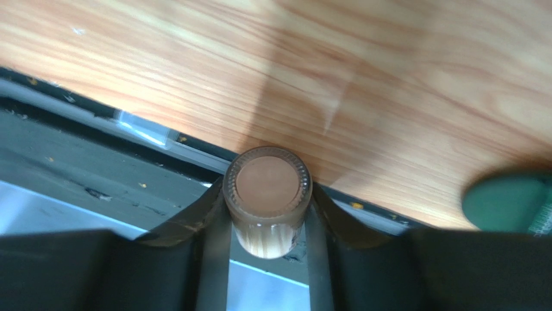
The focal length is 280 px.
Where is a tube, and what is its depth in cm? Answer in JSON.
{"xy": [267, 194], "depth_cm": 11.4}
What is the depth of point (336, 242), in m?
0.070
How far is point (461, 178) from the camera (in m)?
0.114
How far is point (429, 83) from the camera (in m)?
0.086
